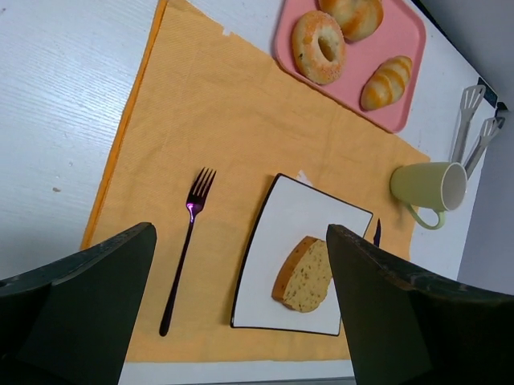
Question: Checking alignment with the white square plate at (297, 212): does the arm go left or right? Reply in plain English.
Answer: right

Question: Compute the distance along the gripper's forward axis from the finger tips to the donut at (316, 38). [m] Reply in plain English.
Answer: Something like 0.354 meters.

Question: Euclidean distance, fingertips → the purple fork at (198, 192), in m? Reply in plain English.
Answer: Around 0.248 meters to the purple fork at (198, 192).

